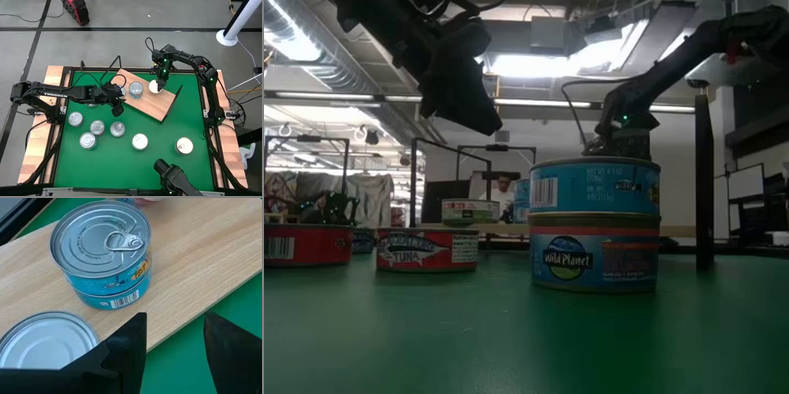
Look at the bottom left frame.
The plain silver lid at 45,342 sideways from the fingers: how far? Answer: left 97 mm
What's the approach-axis offset to the plain silver lid at 45,342 from the fingertips? Answer: 66 mm
What is the vertical displacement of the plain silver lid at 45,342 from the gripper axis in the tool frame? Answer: down 55 mm
